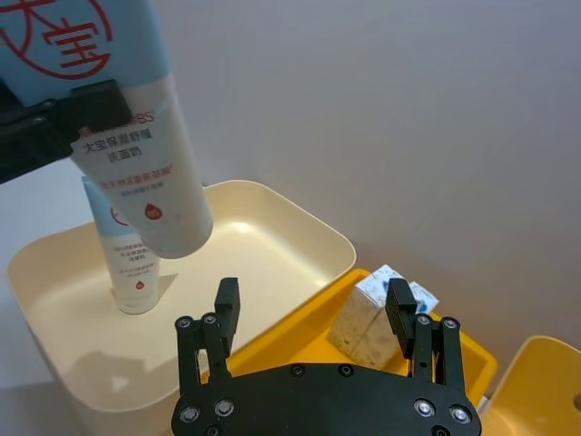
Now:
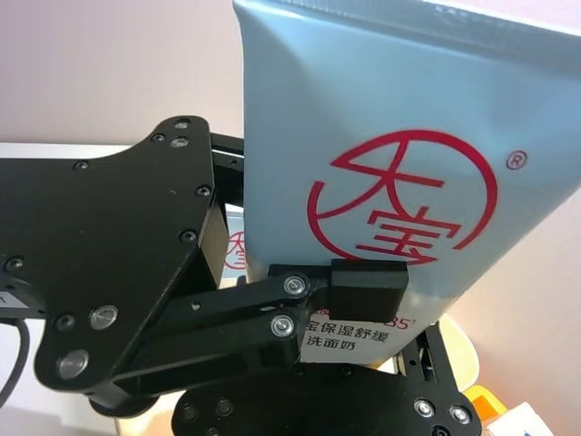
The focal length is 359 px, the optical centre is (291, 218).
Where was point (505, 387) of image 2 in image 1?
[379, 265]
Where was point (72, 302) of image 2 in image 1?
out of view
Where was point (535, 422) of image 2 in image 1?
[391, 274]
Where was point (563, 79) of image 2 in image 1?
out of view
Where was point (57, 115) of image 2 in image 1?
out of view
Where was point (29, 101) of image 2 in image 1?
out of view
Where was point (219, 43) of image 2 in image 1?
hidden
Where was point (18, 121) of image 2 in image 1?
out of view
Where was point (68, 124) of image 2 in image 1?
out of view
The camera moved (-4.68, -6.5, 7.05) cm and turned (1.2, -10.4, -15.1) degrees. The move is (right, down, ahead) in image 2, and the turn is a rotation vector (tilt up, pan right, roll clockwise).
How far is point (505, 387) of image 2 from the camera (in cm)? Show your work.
Match in image 1: (379, 265)
Lens distortion: small
Without the rotation = (379, 265) rotated by (-1.2, 10.4, 15.1) degrees = (434, 307)
Disparity in y = 307 − 387 = -80 px
Pixels from centre = 307 − 218 = 89 px
Depth = (focal length × move down − pixels from centre × move ahead) / disparity = (359 × (-6.5) − 89 × 7.05) / (-80) = (-2333.5 − 627.45) / (-80) = -2960.95 / (-80) = 37.0 cm
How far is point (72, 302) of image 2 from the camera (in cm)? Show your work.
Match in image 1: out of view, so can't triangulate
Depth ≈ 6.1 cm
